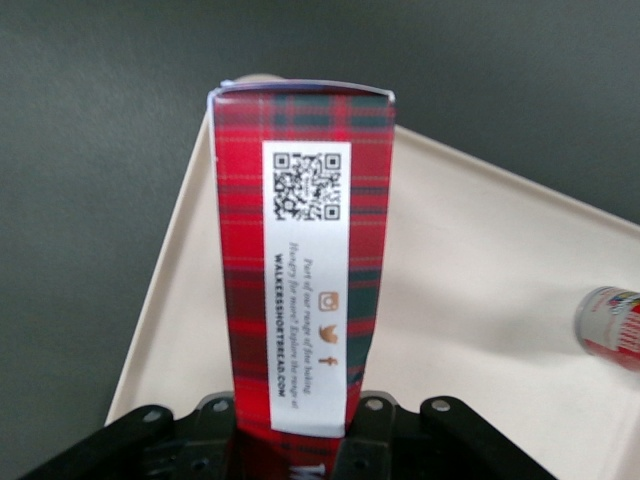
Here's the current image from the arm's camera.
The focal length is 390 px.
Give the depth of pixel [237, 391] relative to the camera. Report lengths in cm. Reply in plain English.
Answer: The distance between the lens and pixel [237, 391] is 9.4cm.
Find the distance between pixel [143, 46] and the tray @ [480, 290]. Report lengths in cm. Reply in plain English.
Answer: The vector from pixel [143, 46] to the tray @ [480, 290] has a length of 26.1cm.
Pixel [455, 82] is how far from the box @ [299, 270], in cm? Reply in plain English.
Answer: The straight-line distance between the box @ [299, 270] and pixel [455, 82] is 22.4cm.
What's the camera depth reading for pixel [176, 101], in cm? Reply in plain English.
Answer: The photo places pixel [176, 101] at a depth of 22.8cm.
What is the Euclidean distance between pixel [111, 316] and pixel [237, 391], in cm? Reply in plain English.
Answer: The estimated distance from pixel [237, 391] to pixel [111, 316] is 17.5cm.
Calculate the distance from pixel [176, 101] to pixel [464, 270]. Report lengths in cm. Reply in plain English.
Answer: The Euclidean distance from pixel [176, 101] to pixel [464, 270] measures 21.2cm.
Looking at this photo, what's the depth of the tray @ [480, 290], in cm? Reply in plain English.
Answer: Along the camera's viewing axis, the tray @ [480, 290] is 26.5cm out.
